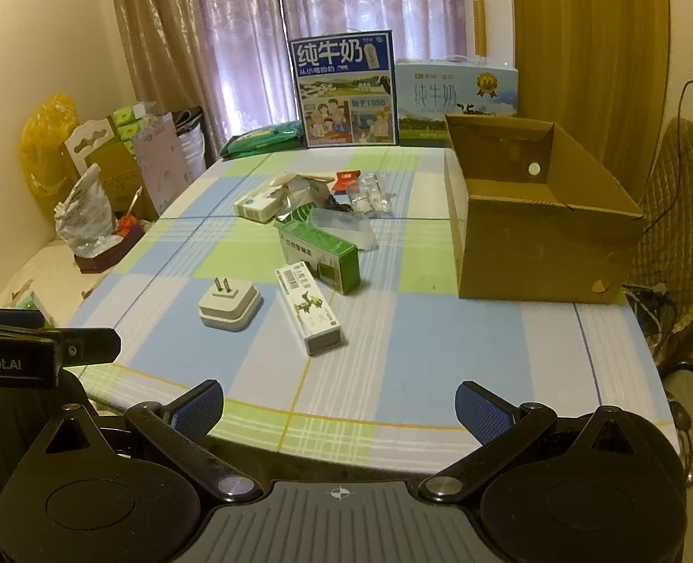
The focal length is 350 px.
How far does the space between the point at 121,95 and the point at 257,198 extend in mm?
1874

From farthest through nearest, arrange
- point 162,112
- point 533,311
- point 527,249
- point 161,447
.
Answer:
point 162,112 → point 533,311 → point 527,249 → point 161,447

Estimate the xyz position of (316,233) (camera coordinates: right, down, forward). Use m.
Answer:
(-0.036, -0.058, 0.429)

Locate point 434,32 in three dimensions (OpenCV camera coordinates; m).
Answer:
(0.398, -1.121, 1.277)

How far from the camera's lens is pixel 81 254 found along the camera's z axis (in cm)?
102.9

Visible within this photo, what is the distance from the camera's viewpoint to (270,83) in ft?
5.15

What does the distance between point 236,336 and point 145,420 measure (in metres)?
0.32

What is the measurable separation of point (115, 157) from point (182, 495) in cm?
149.4

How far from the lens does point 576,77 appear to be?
667mm

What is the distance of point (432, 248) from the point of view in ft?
1.57

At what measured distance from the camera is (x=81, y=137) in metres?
1.20

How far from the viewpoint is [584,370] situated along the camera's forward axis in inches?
11.66

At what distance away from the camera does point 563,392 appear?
28.3 cm

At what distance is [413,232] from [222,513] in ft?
1.62

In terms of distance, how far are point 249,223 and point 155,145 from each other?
1.04m

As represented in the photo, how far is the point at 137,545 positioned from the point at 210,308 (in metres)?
0.37

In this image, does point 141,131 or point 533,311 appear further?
point 141,131

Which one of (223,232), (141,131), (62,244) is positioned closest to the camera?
(223,232)

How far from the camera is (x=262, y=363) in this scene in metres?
0.35

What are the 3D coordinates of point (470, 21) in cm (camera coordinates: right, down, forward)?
(49.7, -104.0, 107.2)

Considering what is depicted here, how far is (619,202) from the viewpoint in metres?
0.33

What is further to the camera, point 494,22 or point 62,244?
point 62,244

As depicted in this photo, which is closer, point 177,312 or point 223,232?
point 177,312
